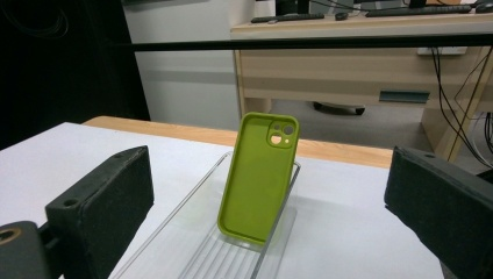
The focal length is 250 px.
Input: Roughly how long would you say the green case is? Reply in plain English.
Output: It's about 6.0 inches long.
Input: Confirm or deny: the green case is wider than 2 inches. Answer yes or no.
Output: yes
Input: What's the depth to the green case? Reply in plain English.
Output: It's about 12.1 inches away.
